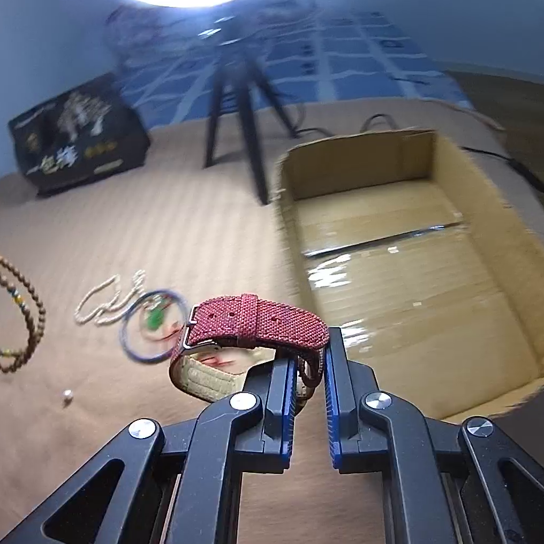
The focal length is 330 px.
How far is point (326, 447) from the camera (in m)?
0.190
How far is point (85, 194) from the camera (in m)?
0.410
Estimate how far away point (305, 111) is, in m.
0.474
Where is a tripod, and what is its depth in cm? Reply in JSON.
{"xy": [237, 68], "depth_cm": 29.0}
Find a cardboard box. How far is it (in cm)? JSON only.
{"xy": [407, 250], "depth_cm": 28.0}
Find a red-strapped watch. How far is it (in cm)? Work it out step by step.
Position in the image: (246, 320)
Opposite edges: (188, 319), (323, 350)
Span in pixels = √((323 − 188)² + (350 − 319)²) = 139 px
Physical span ≈ 4.5 cm
Distance = focal length × physical span / span in pixels = 330 × 4.5 / 139 = 10.7 cm
